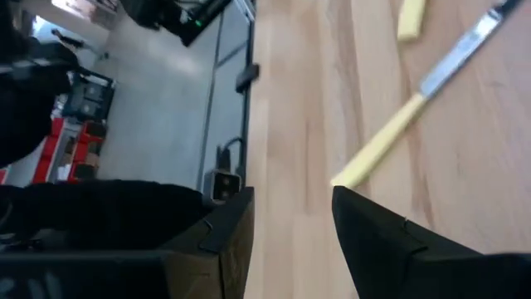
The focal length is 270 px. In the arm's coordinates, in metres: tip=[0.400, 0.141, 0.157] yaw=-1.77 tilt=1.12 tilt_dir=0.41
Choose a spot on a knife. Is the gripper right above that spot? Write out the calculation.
Knife: pixel (360, 166)
Going straight down, the gripper lands at: (438, 238)
Offset right in the picture ≈ -0.044 m
Offset up in the picture ≈ 0.069 m
Picture right, in the arm's axes = (cos(yaw), sin(yaw)) = (cos(-1.77), sin(-1.77)) = (-0.198, -0.980)
Picture up, in the arm's axes = (-sin(yaw), cos(yaw)) = (0.980, -0.198)
Move = offset right × picture right + offset up × picture up = -0.044 × (-0.198, -0.980) + 0.069 × (0.980, -0.198) = (0.076, 0.029) m
Target = tip + move = (0.400, 0.141) + (0.076, 0.029) = (0.476, 0.170) m
Length of the move = √(0.076² + 0.029²) = 0.081 m
Lined up (within 0.02 m)? 0.081 ≥ 0.02, so no
